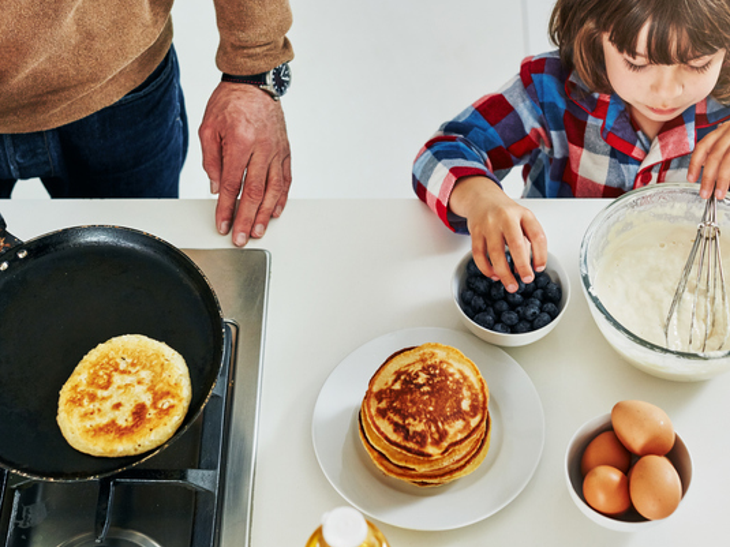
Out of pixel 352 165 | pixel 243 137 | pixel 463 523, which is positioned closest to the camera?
pixel 463 523

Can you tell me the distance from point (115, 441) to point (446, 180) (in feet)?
1.98

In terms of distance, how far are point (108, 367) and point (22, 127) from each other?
529 mm

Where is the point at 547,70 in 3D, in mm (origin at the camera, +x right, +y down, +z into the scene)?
(317, -353, 1277)

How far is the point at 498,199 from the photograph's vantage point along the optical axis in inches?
41.9

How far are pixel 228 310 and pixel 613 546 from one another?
588 millimetres

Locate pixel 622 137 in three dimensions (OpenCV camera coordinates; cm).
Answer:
(44, -23, 126)

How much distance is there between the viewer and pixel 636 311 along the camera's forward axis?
987 millimetres

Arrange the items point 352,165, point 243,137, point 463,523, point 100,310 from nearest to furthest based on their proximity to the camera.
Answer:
1. point 463,523
2. point 100,310
3. point 243,137
4. point 352,165

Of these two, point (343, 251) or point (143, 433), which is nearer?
point (143, 433)

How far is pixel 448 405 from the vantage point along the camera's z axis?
87cm

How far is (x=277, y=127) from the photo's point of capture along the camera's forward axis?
1.31 metres

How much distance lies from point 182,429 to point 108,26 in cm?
71

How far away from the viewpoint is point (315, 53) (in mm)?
2623

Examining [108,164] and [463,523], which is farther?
[108,164]

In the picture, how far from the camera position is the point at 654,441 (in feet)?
2.68

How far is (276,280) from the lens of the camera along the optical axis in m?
1.12

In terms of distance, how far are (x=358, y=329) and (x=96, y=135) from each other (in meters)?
0.69

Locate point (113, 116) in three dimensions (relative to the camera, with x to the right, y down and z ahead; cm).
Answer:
(-47, -30, 138)

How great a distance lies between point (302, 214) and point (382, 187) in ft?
3.99

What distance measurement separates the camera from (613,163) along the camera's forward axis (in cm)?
128

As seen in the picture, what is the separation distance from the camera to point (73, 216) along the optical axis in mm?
1191
